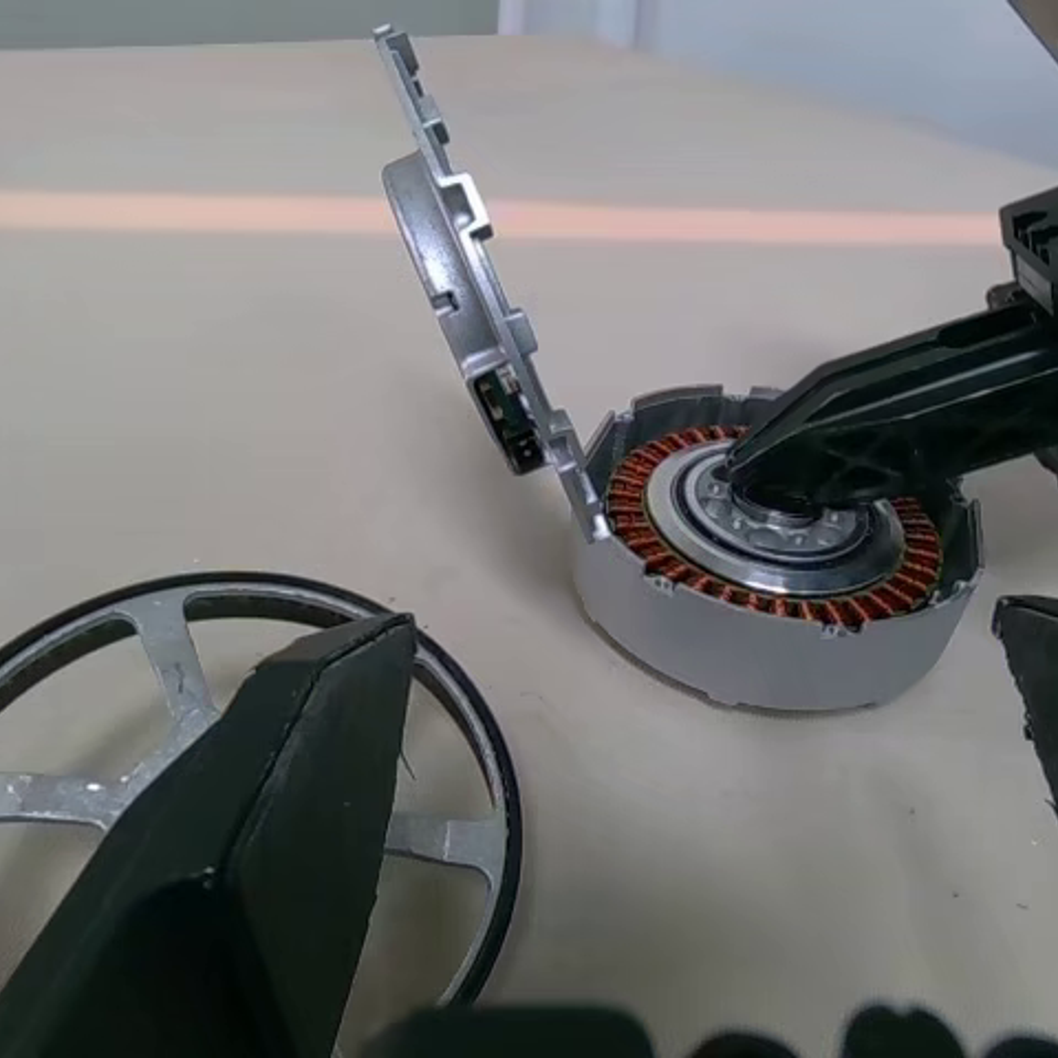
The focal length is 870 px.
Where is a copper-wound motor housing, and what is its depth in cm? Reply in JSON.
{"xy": [757, 644], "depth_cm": 15.9}
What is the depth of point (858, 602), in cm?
16.2
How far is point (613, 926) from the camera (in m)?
0.127
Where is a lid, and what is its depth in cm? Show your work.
Location: (435, 199)
Edge pixels: (432, 306), (497, 279)
Apparent size = √((497 − 432)² + (306 − 279)²) = 70 px
Actual size ≈ 1.1 cm
Distance = focal length × actual size / apparent size = 870 × 1.1 / 70 = 13.7 cm
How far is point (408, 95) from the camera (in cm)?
13.2
